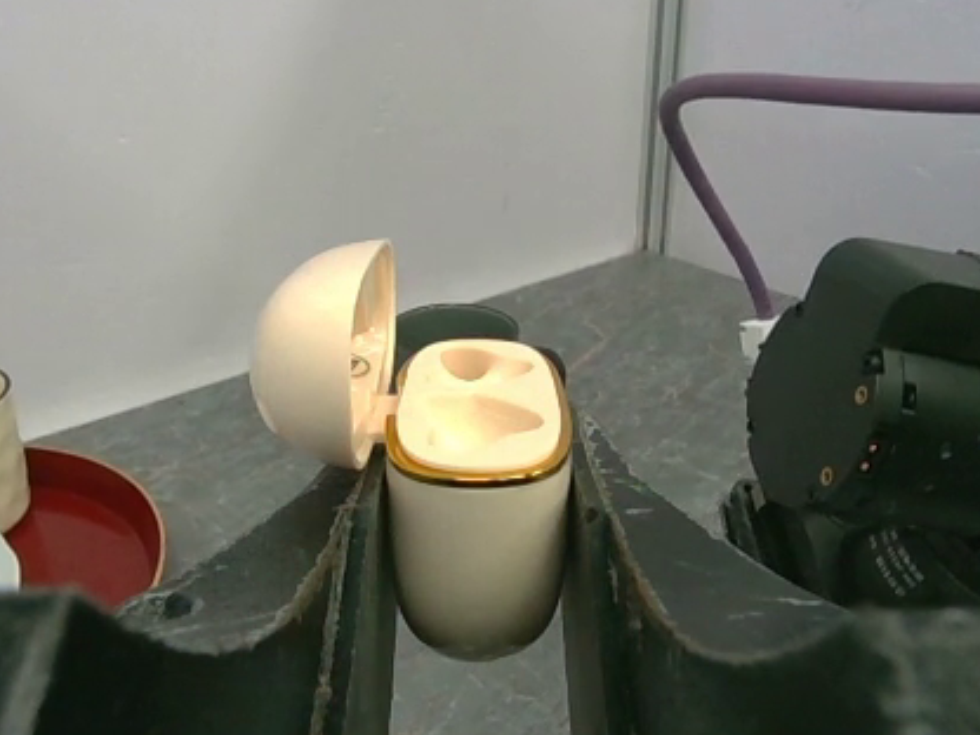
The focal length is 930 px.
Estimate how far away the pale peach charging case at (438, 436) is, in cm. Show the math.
Physical size ~ 5.2 cm
Opposite edges: (314, 260), (556, 602)
Apparent size = sqrt((556 - 314)**2 + (602 - 260)**2) = 419 px
Depth = focal length * physical size / apparent size = 930 * 5.2 / 419 = 11.5 cm
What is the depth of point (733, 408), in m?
0.70
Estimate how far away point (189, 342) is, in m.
0.76
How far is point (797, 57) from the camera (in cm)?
90.0
